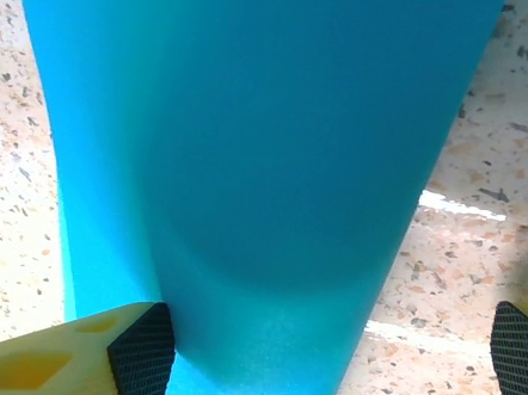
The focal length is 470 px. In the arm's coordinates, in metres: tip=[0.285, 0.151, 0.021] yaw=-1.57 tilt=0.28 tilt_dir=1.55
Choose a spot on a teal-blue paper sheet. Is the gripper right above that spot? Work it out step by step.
Teal-blue paper sheet: pixel (258, 34)
Spot straight below the gripper: (334, 318)
Gap right in the image ≈ -0.010 m
Gap up in the image ≈ 0.058 m
Image right, in the arm's axes = (cos(yaw), sin(yaw)) = (cos(-1.57), sin(-1.57)) = (0.001, -1.000)
Image up, in the arm's axes = (-sin(yaw), cos(yaw)) = (1.000, 0.001)
Move = gap right × image right + gap up × image up = -0.010 × (0.001, -1.000) + 0.058 × (1.000, 0.001) = (0.058, 0.010) m
New position = tip + move = (0.285, 0.151) + (0.058, 0.010) = (0.343, 0.161) m
Length of the move = √(0.058² + 0.010²) = 0.059 m
Lined up (within 0.02 m)? 0.059 ≥ 0.02, so no
